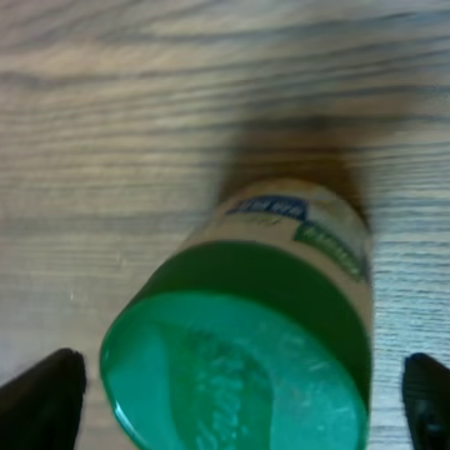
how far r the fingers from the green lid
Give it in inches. 0.8
